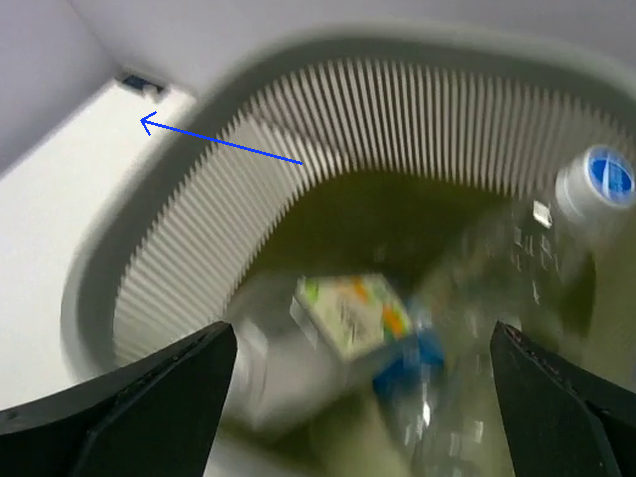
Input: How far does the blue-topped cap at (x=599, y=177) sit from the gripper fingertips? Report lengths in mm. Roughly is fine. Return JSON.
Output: {"answer_mm": 144}
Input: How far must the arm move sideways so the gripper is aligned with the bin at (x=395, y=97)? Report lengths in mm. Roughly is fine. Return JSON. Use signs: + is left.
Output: {"left_mm": -13}
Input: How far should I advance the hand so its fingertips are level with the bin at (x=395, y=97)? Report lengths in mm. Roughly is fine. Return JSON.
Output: {"answer_mm": 195}
